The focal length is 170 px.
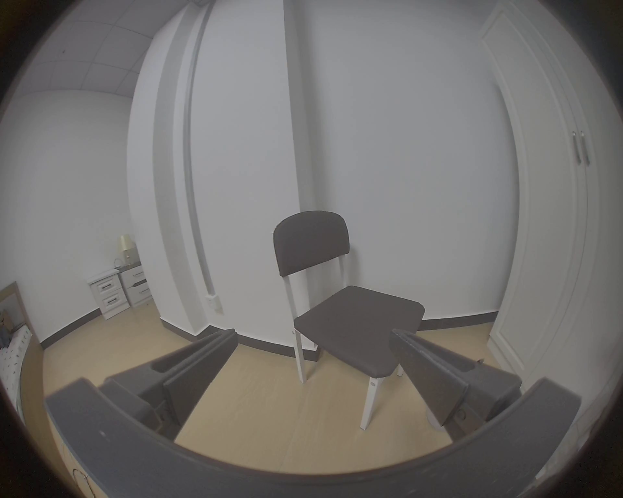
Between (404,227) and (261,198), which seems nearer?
(261,198)

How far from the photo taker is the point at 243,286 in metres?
0.839

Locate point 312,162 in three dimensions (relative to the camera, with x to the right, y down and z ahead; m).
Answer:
(0.004, -0.474, 0.848)

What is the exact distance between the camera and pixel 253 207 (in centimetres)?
70.0

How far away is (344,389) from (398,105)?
145.9 centimetres

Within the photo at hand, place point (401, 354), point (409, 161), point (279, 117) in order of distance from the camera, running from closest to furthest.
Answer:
point (401, 354)
point (279, 117)
point (409, 161)

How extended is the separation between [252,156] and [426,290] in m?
1.160

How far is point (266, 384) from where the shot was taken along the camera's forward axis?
696mm

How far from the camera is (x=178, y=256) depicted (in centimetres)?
84.7

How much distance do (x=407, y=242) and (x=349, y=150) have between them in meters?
0.576

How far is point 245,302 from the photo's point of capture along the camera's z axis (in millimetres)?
871

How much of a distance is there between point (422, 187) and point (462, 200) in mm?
247

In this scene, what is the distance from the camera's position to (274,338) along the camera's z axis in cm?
89.1

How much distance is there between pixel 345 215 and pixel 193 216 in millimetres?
840

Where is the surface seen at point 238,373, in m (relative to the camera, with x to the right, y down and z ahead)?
(-0.407, 0.690, 0.756)

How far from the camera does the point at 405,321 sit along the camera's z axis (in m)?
0.492

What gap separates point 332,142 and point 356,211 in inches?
15.51

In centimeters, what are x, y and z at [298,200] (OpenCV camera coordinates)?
(-5.2, -19.3, 64.0)

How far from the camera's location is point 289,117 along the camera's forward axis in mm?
557

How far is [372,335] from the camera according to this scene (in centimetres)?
46.1

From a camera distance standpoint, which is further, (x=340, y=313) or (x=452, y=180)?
(x=452, y=180)

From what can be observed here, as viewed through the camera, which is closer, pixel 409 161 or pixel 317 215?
pixel 317 215

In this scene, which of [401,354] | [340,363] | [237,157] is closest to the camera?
[401,354]
